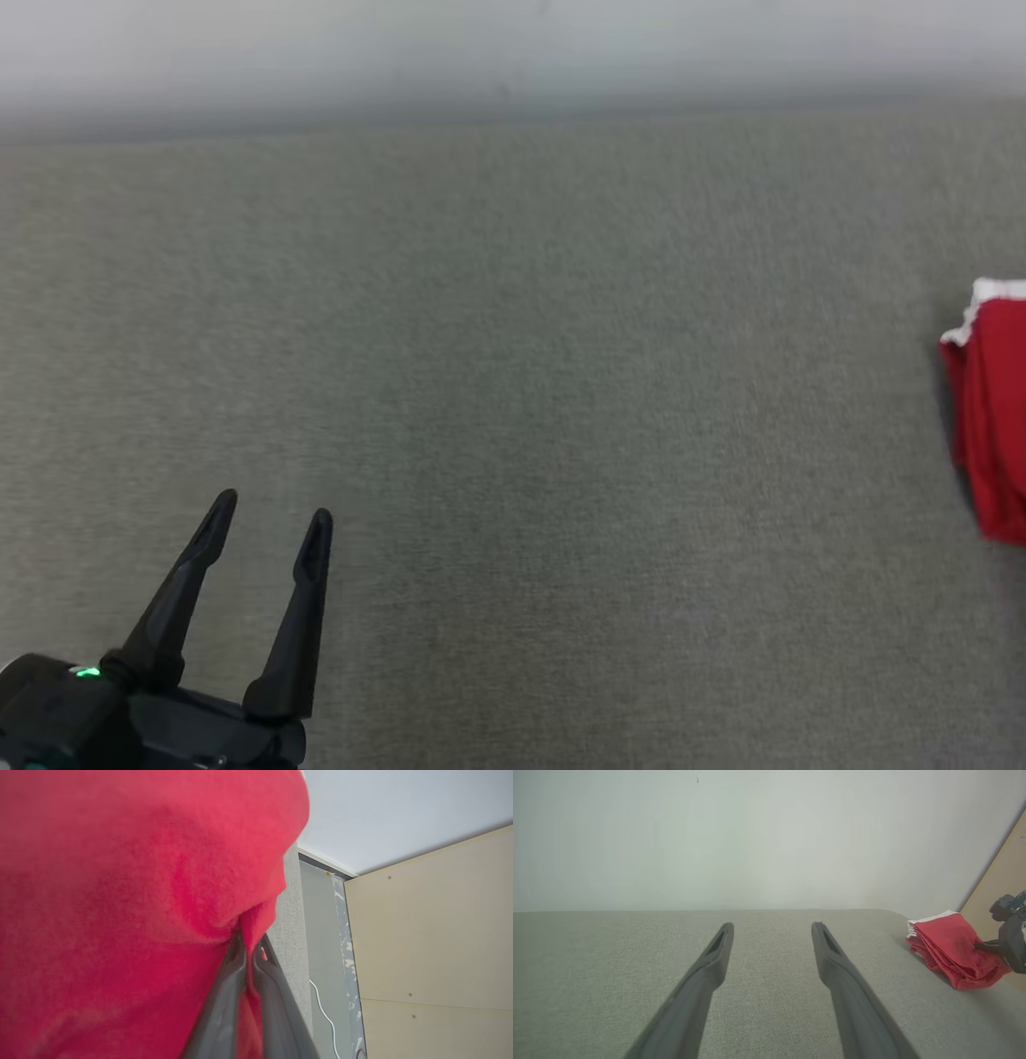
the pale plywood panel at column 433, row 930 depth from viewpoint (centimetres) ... 73
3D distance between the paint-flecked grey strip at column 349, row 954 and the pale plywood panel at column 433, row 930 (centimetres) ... 33
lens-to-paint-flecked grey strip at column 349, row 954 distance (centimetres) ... 93
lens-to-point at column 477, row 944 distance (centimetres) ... 62
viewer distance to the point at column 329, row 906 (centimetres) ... 89
